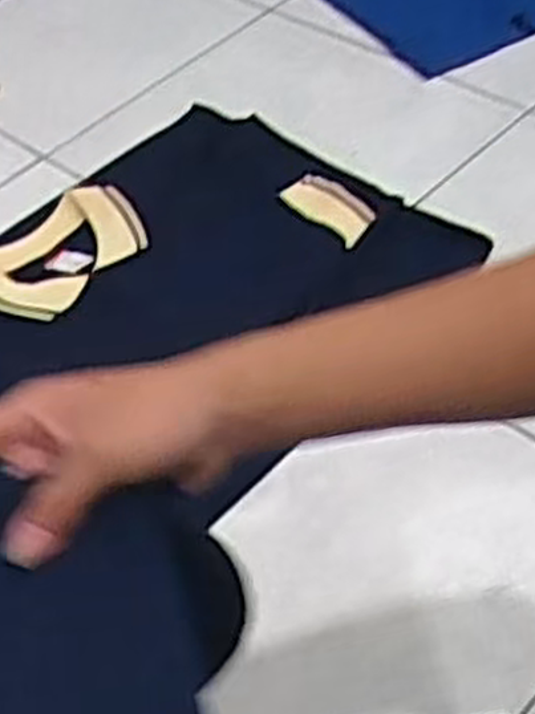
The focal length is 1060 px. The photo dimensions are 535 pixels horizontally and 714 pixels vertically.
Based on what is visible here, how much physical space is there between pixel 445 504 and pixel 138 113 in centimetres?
59.3

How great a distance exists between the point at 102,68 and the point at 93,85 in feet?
0.083

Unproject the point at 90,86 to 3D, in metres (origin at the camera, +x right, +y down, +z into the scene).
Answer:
(-0.231, -0.352, 1.380)

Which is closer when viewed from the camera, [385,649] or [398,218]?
[385,649]

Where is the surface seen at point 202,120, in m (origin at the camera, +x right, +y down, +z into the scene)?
(-0.074, -0.265, 1.194)

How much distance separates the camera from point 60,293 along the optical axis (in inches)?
40.98

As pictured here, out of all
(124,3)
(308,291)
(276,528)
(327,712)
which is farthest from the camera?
(124,3)

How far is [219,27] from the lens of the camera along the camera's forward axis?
1.421 m

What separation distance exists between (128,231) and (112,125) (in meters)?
0.180

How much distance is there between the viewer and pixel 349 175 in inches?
42.91

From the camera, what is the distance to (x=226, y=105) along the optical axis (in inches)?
47.25

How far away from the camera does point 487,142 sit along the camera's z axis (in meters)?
1.109

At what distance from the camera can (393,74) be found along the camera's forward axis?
1187 mm

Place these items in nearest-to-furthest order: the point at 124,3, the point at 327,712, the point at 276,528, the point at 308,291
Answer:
the point at 327,712 < the point at 276,528 < the point at 308,291 < the point at 124,3

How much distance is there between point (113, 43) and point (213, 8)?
0.462 ft

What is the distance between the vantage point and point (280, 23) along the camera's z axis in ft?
4.196

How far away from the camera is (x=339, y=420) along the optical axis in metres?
0.506

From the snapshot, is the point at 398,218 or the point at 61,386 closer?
the point at 61,386

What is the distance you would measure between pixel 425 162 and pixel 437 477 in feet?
1.230

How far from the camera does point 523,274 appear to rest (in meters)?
0.512

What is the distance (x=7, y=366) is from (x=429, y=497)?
0.430 m

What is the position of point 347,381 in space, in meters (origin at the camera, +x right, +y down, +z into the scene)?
(0.037, 0.012, 0.502)

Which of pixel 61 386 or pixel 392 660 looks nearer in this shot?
pixel 61 386
